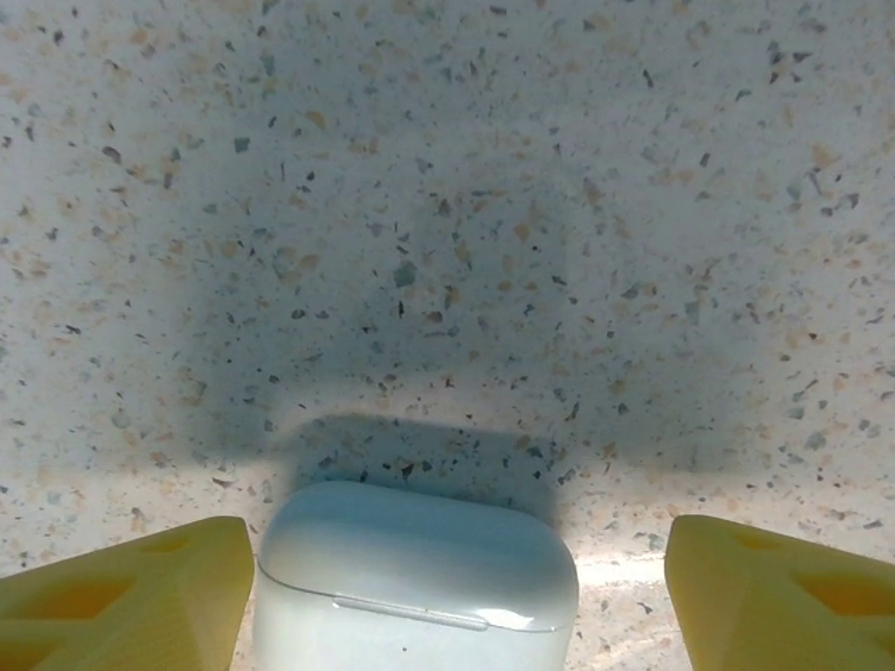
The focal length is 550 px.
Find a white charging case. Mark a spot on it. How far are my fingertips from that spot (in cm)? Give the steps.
Where the fingertips would meet: at (457, 544), depth ≈ 9.3 cm
White charging case: at (417, 580), depth ≈ 9.3 cm
Ahead = object depth - fingertip depth = 9.3 - 9.3 = 0.0 cm
Right of the fingertips ≈ -0.7 cm
Down from the fingertips ≈ 0.6 cm
Straight-line distance = √(ahead² + right² + down²) = √(0.0² + (-0.7)² + 0.6²) = 0.9 cm
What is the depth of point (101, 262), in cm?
10.8
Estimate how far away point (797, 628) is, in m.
0.06
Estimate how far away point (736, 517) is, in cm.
10.8
